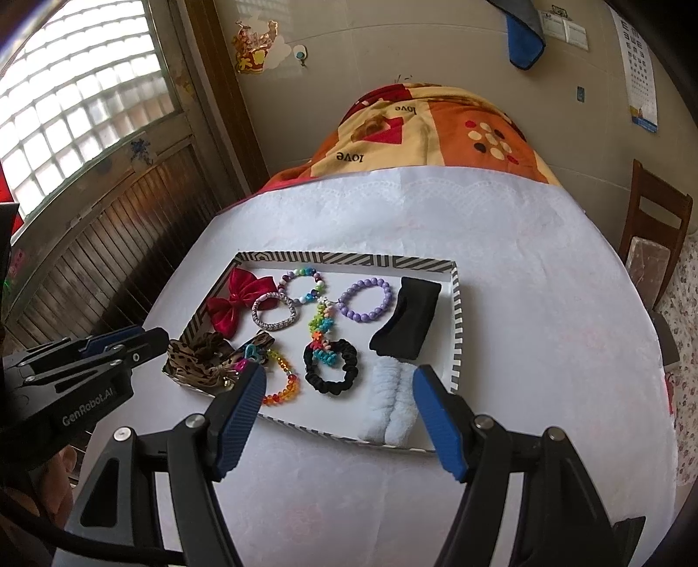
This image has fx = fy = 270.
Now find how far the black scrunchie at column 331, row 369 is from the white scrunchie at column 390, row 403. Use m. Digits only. 0.092
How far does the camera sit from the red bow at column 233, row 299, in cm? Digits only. 35.9
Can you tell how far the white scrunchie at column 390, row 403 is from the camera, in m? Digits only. 0.209
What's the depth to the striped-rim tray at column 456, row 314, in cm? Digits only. 27.0
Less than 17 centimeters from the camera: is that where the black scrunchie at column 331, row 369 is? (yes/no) No
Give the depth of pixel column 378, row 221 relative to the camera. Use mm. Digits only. 411
